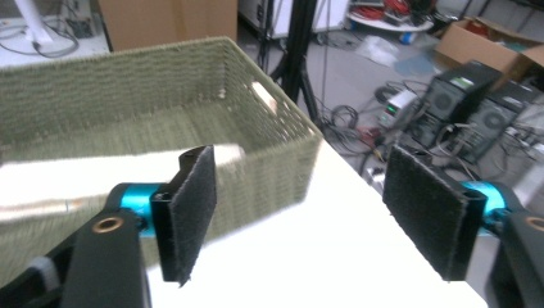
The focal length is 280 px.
Prompt: Tell me how far into the scene pixel (457, 176) sits, measured from the camera.
Response: 1.4m

Prompt: Depth comparison between pixel (339, 127) and pixel (241, 31): which is farther?
Response: pixel (241, 31)

Prompt: How far from the camera would you say pixel (182, 87) is?
Response: 0.5m

Prompt: what depth is pixel (530, 84) at
Response: 2.0m

Prompt: From this vantage point, how far off is pixel (221, 119)?
Response: 0.5m

Prompt: distance from camera to pixel (302, 280)?
Response: 0.3m

Prompt: Pixel (182, 87) and pixel (339, 127): distance?
Response: 1.2m

